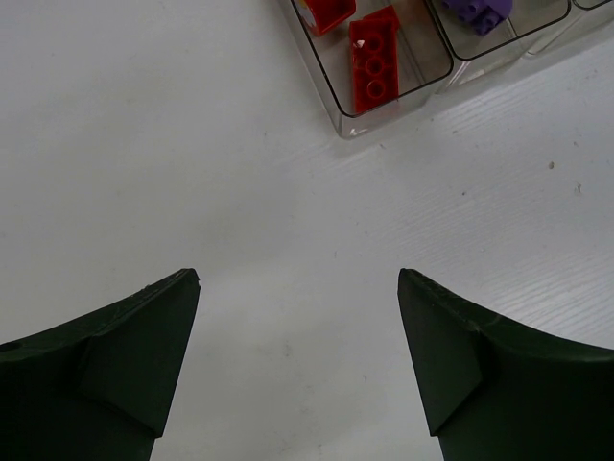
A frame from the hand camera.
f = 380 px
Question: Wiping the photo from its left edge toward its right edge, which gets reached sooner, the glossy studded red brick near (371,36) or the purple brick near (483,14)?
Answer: the glossy studded red brick

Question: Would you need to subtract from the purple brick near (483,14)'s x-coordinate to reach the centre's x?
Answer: yes

